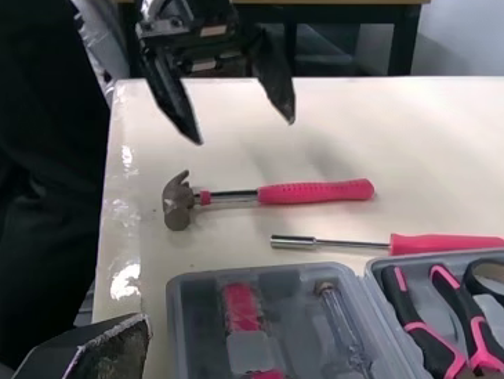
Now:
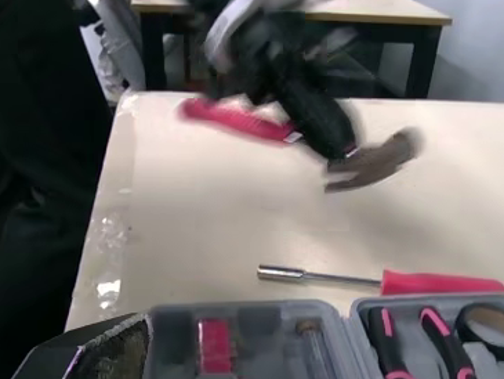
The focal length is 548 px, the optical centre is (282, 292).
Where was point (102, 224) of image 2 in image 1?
[115, 205]
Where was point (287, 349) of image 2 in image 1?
[309, 308]
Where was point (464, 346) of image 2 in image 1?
[474, 297]
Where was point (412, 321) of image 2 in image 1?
[422, 278]
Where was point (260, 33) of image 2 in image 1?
moved
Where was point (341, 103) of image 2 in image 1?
moved
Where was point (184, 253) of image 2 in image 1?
[198, 229]
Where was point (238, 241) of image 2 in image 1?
[248, 215]
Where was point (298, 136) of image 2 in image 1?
moved
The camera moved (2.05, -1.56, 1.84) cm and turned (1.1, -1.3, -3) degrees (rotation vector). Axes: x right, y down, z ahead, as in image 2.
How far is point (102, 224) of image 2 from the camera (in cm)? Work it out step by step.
Match in image 1: (115, 205)
Lens distortion: small
With the camera's turn undone = (115, 205) rotated by (-1.1, 1.3, 3) degrees = (133, 208)
Parallax in x = 133 − 102 = 31 px
Pixels from centre = 133 − 282 = -149 px
Depth = (focal length × move right − pixels from centre × move ahead) ÷ parallax = (548 × 2.05 − (-149) × 1.84) ÷ 31 = (1123.4 − (-274.16)) ÷ 31 = 1397.56 ÷ 31 = 45.1 cm
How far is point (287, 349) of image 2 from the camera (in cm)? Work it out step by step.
Match in image 1: (309, 308)
Lens distortion: small
With the camera's turn undone = (309, 308) rotated by (-1.1, 1.3, 3) degrees = (320, 320)
Parallax in x = 320 − 287 = 33 px
Pixels from centre = 320 − 282 = 38 px
Depth = (focal length × move right − pixels from centre × move ahead) ÷ parallax = (548 × 2.05 − 38 × 1.84) ÷ 33 = (1123.4 − 69.92) ÷ 33 = 1053.48 ÷ 33 = 31.9 cm
